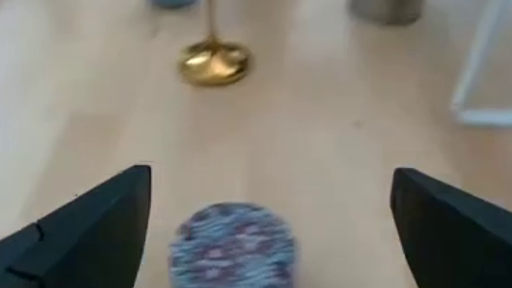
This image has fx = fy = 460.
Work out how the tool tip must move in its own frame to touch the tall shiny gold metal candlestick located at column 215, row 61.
left 3 centimeters, then down 4 centimeters, then forward 29 centimeters
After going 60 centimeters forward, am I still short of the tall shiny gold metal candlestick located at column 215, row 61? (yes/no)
no
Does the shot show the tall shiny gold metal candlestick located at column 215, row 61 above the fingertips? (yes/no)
yes
